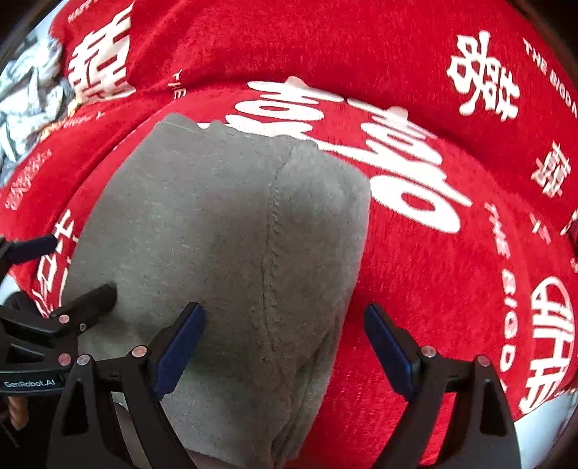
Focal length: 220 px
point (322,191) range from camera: 14.7 cm
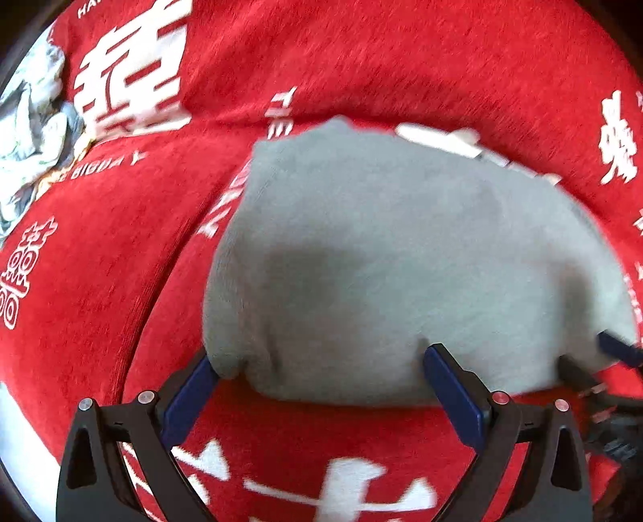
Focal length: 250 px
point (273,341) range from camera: 11.7 cm
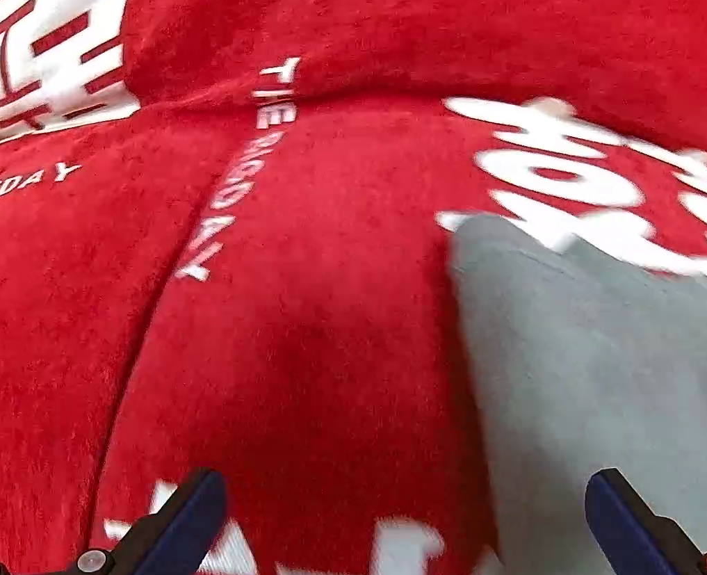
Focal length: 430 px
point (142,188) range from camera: 32.7 cm
